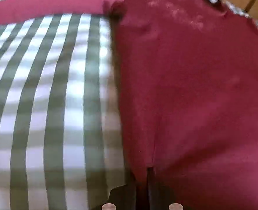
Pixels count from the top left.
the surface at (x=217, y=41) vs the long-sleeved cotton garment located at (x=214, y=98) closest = long-sleeved cotton garment located at (x=214, y=98)
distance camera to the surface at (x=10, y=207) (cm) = 8.6
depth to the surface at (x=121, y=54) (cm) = 17.9
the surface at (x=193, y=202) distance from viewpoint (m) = 0.106
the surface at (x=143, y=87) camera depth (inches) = 6.0
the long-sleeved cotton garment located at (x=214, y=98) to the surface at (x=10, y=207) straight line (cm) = 19.5
